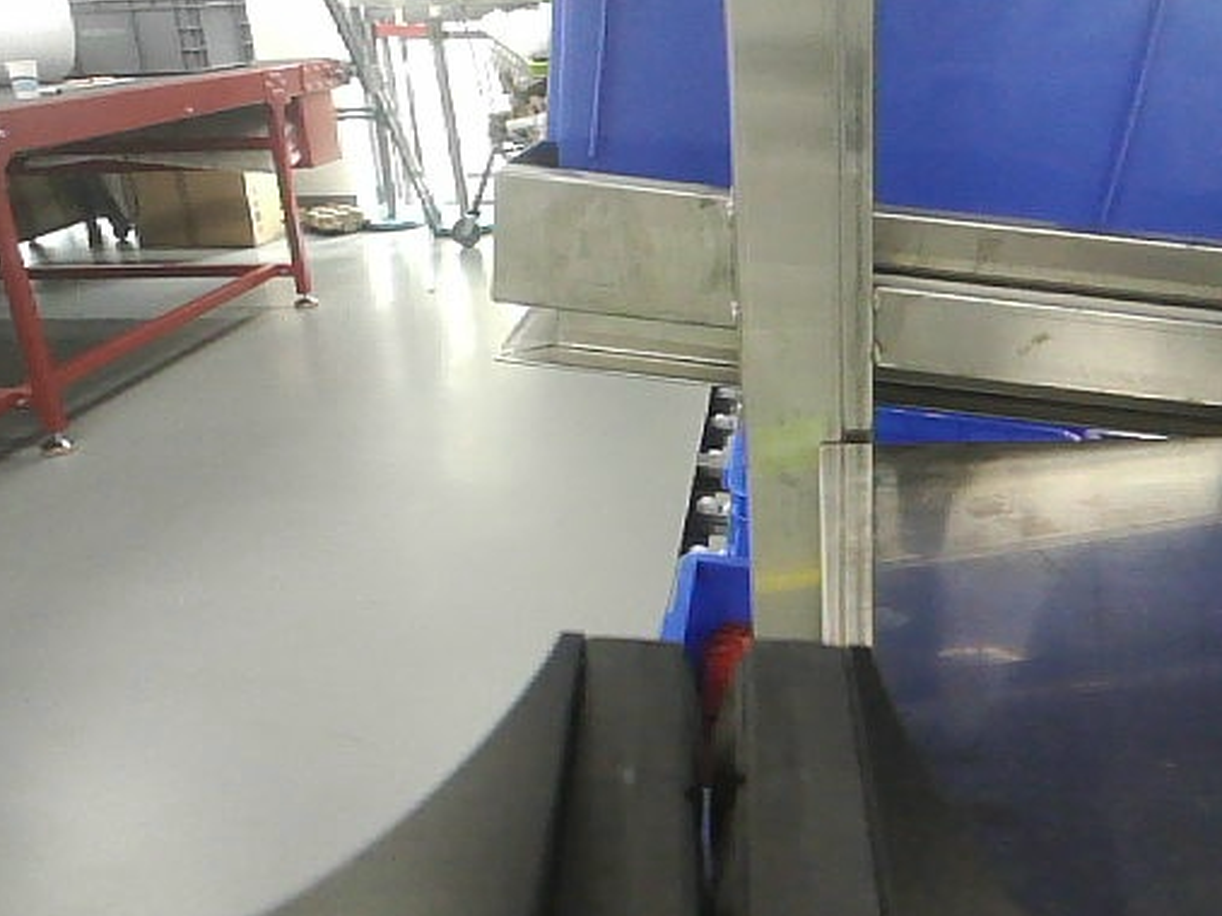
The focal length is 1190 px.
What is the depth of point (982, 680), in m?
0.388
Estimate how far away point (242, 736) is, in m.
1.752
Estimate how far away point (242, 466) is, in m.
2.174
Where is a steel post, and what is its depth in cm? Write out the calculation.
Position in the image: (799, 249)
Opposite edges: (738, 288), (871, 288)
Apparent size = 871 - 738 = 133 px
Real size ~ 6.1 cm
Distance from the camera = focal length * real size / apparent size = 1190 * 6.1 / 133 = 54.6 cm
